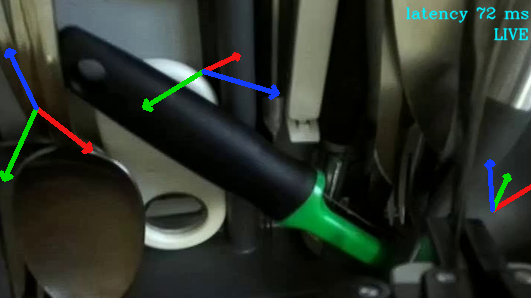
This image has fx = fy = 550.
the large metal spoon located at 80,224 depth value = 247 mm
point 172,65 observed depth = 227 mm
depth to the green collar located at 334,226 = 236 mm
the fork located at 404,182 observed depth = 250 mm
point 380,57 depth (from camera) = 214 mm
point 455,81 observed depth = 221 mm
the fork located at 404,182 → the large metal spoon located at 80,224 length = 143 mm
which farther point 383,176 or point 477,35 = point 383,176
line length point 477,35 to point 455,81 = 25 mm
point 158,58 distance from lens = 229 mm
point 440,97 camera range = 225 mm
